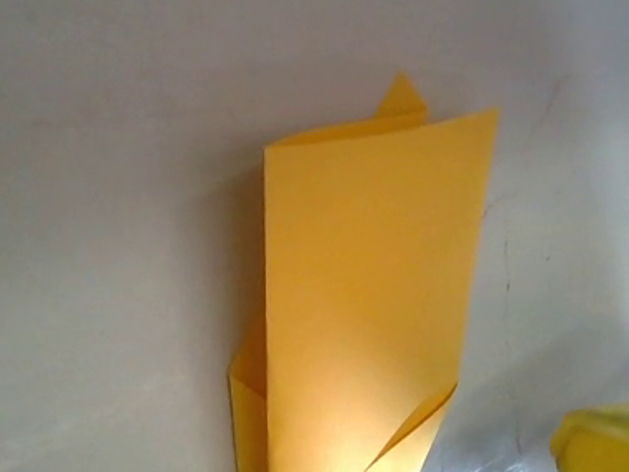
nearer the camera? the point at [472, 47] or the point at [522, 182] Closer: the point at [472, 47]
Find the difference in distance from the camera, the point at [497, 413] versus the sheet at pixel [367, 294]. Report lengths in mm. Looks like 81 mm.
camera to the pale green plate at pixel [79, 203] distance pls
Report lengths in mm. This image doesn't seem to have a pale green plate in it.
